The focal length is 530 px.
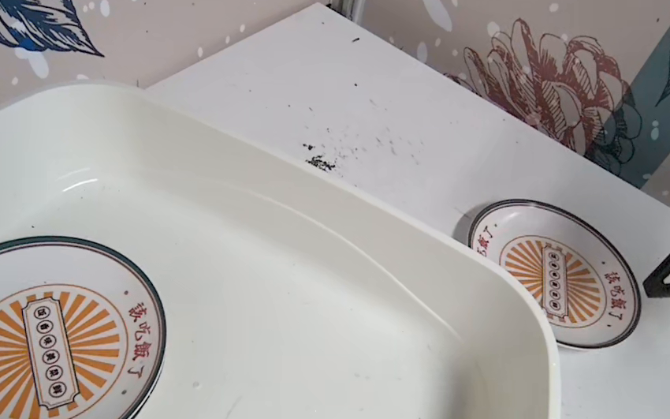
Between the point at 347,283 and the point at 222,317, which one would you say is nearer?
the point at 222,317

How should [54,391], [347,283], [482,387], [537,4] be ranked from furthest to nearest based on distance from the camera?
1. [537,4]
2. [347,283]
3. [482,387]
4. [54,391]

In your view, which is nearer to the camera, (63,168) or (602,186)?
(63,168)

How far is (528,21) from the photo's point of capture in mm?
747

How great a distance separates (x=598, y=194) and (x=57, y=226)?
59.9 cm

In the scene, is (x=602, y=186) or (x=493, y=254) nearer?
(x=493, y=254)

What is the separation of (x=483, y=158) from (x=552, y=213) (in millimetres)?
102

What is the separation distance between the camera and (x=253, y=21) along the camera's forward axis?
755 millimetres

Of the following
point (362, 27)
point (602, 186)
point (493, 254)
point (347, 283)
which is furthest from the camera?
point (362, 27)

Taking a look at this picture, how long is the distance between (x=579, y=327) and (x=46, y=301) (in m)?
0.472

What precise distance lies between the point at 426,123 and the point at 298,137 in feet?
0.572

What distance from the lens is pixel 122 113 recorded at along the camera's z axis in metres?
0.472

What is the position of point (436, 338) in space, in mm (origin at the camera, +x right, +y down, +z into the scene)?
(87, 105, 453)

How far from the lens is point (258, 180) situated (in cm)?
46.0

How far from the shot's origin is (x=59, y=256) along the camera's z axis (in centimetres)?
41.5

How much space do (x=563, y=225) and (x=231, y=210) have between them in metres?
0.374

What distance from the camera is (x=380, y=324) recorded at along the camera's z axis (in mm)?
458

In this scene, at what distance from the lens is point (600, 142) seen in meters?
0.761

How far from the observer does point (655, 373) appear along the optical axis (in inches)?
19.43

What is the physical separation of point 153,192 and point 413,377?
0.930ft

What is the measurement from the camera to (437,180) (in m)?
0.621

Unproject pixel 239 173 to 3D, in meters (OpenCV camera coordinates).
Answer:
(-0.083, -0.027, 0.464)

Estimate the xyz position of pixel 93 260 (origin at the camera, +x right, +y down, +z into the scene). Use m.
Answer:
(-0.193, 0.039, 0.419)
